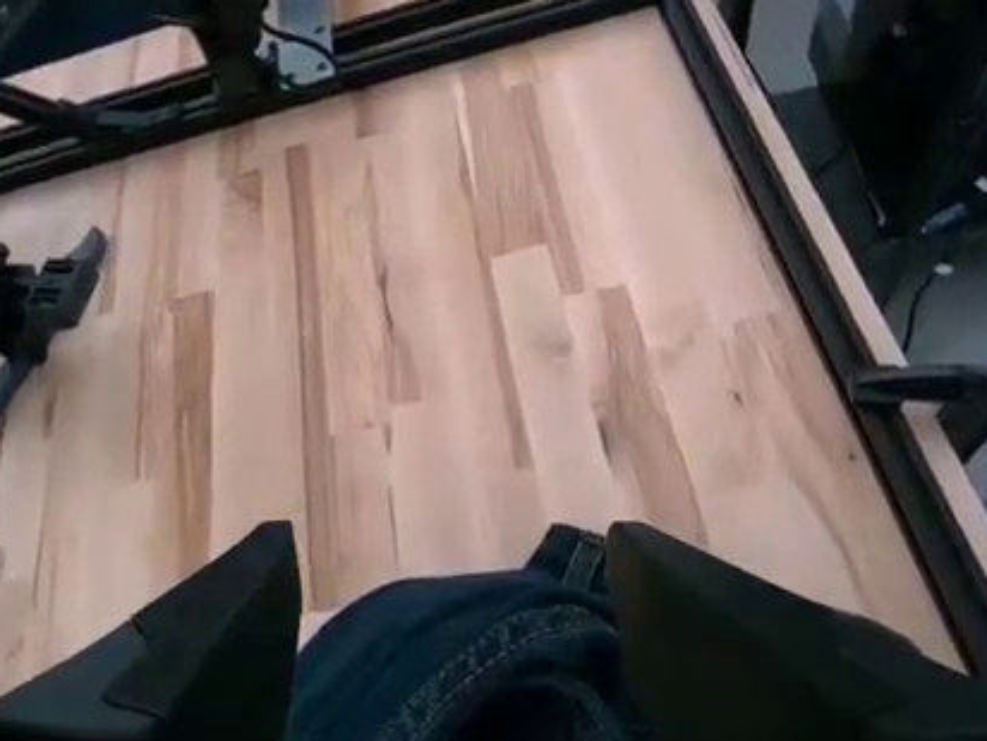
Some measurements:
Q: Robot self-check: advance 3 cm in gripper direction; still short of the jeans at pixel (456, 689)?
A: Yes.
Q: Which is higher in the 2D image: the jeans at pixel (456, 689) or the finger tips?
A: The finger tips.
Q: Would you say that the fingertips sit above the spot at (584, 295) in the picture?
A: No.
